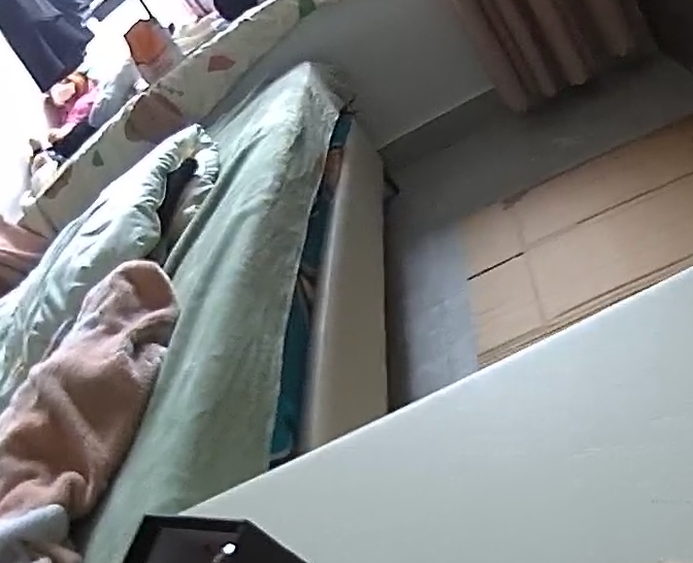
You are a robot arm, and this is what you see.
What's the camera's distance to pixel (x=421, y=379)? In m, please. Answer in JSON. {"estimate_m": 1.095}
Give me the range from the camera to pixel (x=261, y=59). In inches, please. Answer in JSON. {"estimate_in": 65.8}
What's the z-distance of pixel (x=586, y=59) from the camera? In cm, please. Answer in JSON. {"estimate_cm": 148.4}
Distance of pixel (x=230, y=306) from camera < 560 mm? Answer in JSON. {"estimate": false}
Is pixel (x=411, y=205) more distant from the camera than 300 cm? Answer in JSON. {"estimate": false}
